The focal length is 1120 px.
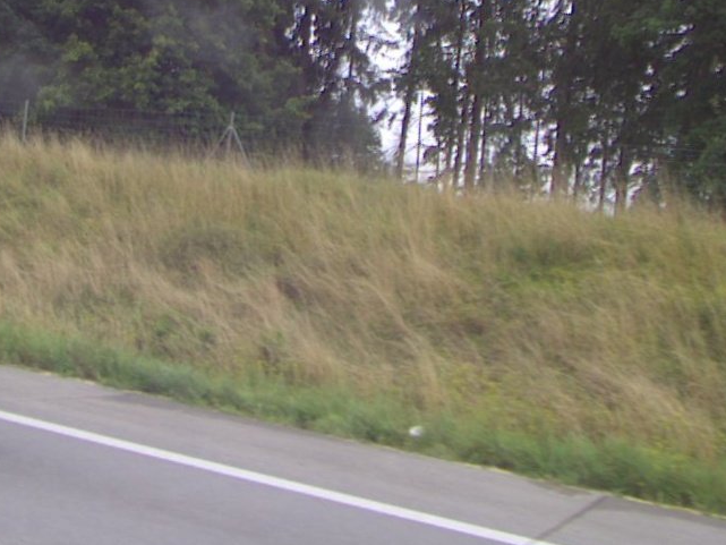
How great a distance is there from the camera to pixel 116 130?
29.8m

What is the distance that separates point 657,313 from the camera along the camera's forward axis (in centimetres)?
1601

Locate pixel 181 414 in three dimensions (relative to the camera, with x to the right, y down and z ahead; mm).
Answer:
(-1811, 1360, 10983)

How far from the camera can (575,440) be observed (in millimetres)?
11737

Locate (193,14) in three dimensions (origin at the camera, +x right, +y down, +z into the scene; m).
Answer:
(-4.74, -6.91, 30.62)

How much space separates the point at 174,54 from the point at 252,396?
1923 cm

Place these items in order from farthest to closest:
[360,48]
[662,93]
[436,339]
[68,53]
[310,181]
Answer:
[360,48]
[662,93]
[68,53]
[310,181]
[436,339]

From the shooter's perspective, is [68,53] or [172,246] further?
[68,53]

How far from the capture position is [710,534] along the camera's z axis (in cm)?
910

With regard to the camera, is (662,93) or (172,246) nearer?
(172,246)

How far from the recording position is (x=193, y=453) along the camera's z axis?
8873 mm

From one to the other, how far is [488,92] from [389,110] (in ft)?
32.9

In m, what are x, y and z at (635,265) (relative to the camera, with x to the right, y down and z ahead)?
(3.98, -0.11, 17.47)

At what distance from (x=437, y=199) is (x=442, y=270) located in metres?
2.74

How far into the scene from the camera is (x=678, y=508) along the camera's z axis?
34.0ft

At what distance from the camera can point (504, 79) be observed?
38.0 meters

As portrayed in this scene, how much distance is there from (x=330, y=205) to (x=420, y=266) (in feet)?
9.65

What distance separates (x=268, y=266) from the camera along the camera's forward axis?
726 inches

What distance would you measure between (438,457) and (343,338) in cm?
548

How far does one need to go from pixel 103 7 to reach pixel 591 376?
19817 millimetres

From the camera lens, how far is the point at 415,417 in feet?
40.0

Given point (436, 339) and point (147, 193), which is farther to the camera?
point (147, 193)

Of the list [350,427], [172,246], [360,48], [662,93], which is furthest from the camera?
[360,48]
